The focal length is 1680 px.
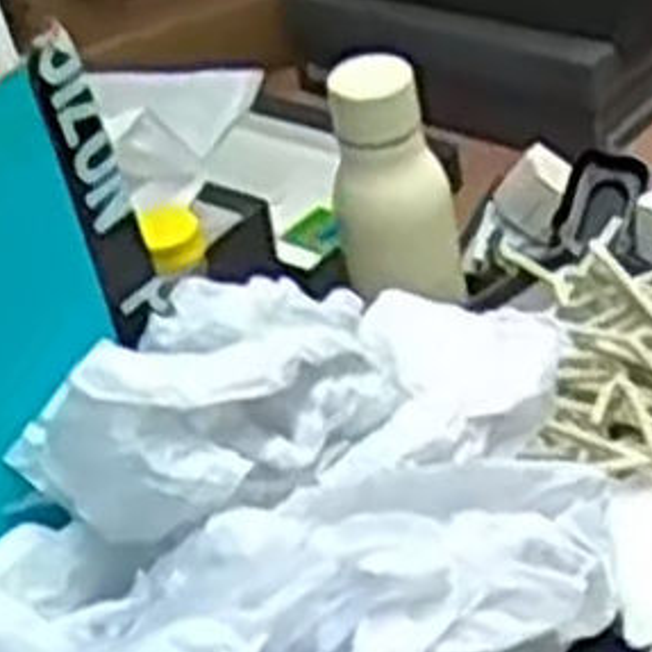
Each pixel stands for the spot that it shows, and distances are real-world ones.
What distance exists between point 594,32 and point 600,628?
24.21 inches

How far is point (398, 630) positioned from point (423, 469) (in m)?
0.08

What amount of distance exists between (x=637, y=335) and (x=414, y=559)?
0.26 m

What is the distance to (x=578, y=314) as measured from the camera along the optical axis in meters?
0.94

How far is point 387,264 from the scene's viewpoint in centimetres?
95.6

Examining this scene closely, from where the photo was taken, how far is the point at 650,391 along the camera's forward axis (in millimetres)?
834

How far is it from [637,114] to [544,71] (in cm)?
13.9

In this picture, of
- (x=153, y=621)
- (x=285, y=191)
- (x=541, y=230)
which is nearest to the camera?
(x=153, y=621)

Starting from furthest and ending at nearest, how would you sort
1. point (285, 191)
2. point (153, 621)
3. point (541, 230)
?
1. point (285, 191)
2. point (541, 230)
3. point (153, 621)

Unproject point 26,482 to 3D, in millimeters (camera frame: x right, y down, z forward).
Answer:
(-127, 66, 728)

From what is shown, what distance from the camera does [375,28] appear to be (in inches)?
50.17

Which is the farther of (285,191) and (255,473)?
(285,191)

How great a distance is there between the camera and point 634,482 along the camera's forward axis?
817 millimetres

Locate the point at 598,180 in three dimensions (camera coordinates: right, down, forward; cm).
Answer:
(17.4, -9.3, 106.4)

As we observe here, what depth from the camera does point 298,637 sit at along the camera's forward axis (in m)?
0.63

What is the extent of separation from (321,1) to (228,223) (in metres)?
0.28

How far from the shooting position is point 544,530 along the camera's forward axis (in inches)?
25.83

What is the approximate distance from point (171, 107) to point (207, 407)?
0.43m

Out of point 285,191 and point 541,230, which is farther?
point 285,191

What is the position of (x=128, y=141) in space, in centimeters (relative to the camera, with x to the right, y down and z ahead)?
(-12.2, -11.5, 105.4)

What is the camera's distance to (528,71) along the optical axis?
1.20 metres

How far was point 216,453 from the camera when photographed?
680 millimetres
